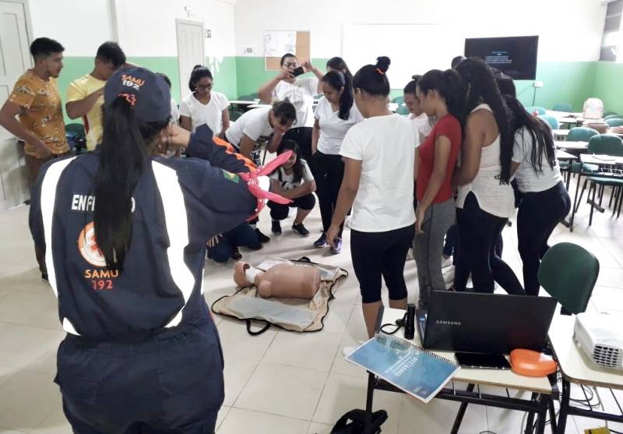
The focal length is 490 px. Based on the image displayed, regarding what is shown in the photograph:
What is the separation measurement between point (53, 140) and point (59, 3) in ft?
8.91

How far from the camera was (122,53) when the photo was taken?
10.5 ft

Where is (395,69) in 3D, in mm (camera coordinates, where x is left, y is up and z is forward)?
(-1602, 2791, 9211)

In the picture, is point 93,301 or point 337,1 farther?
point 337,1

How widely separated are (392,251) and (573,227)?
3.33 metres

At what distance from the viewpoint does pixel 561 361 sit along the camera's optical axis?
154 centimetres

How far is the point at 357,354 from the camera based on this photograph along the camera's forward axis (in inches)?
62.6

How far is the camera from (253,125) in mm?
3641

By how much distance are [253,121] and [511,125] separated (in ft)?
6.18

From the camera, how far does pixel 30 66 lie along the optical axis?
503cm

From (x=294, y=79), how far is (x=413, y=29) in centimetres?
569

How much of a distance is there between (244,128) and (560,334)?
2.68 m

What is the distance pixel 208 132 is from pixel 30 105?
2.70m

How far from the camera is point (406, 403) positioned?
89.5 inches

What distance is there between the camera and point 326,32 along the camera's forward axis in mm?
9383

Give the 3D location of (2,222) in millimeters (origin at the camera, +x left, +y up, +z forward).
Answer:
(2957, -52, 4652)

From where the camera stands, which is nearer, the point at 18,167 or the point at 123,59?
the point at 123,59

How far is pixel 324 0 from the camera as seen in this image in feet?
30.2

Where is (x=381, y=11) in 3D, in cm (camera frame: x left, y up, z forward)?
(-131, 383, 905)

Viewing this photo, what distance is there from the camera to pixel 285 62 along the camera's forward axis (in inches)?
168

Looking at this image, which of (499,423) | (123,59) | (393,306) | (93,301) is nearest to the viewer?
(93,301)

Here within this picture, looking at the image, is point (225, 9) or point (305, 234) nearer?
point (305, 234)

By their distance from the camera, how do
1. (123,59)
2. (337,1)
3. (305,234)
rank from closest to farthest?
(123,59), (305,234), (337,1)
